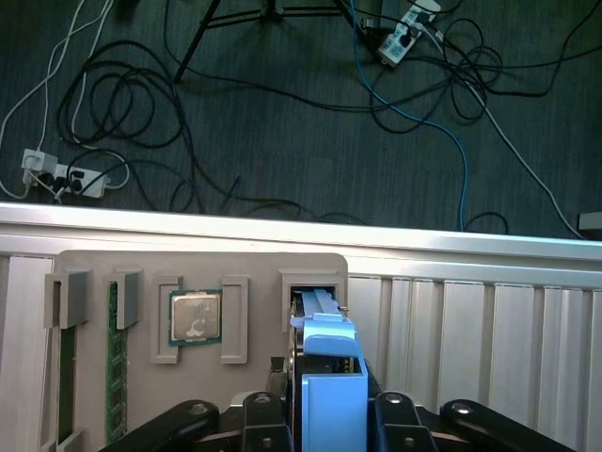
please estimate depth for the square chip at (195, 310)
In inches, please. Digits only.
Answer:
10.0
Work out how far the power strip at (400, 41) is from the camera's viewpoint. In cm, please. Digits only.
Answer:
112.8
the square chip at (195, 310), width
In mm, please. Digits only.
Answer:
33
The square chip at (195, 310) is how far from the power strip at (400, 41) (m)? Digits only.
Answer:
1.141
